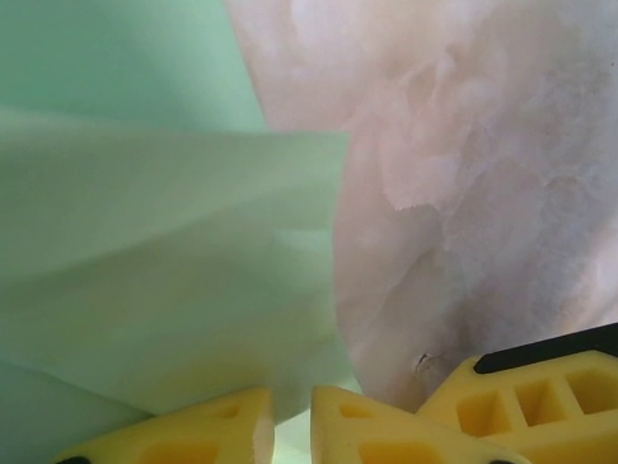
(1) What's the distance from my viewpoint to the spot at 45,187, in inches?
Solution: It's roughly 2.4 in from the lens.
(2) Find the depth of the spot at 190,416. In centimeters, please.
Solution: Roughly 7.5 cm from the viewpoint.
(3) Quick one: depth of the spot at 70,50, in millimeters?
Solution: The camera is 58 mm from the spot at 70,50.
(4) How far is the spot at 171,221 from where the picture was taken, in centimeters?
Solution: Maybe 7.2 cm.
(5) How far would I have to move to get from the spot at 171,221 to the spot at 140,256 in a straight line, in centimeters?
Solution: Approximately 0.7 cm.
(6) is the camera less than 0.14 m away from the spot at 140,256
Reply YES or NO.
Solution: YES.
